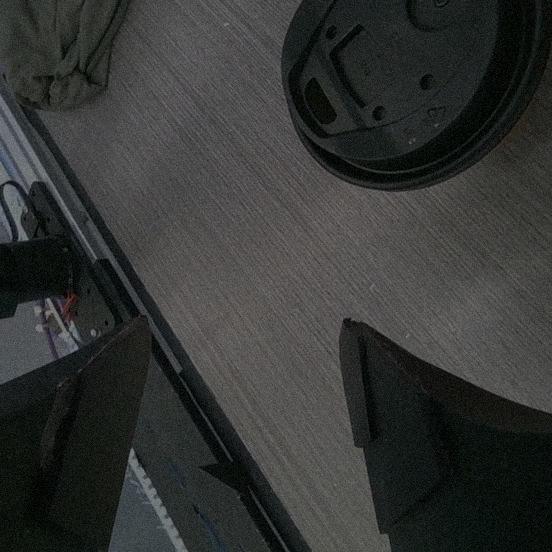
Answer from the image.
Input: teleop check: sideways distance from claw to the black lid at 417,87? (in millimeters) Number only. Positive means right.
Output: 53
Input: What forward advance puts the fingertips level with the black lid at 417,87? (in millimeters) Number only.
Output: 50
